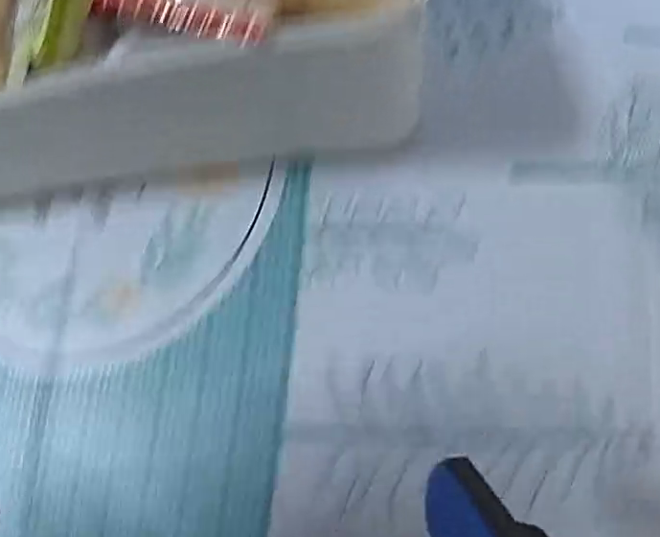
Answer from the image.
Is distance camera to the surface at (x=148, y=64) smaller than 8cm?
No
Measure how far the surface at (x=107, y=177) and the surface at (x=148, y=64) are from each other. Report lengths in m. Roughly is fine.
0.09m
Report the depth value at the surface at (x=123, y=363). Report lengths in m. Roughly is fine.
0.23m
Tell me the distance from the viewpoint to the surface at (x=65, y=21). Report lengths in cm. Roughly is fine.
21cm
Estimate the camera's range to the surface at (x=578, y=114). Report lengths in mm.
244mm
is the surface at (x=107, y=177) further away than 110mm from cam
Yes
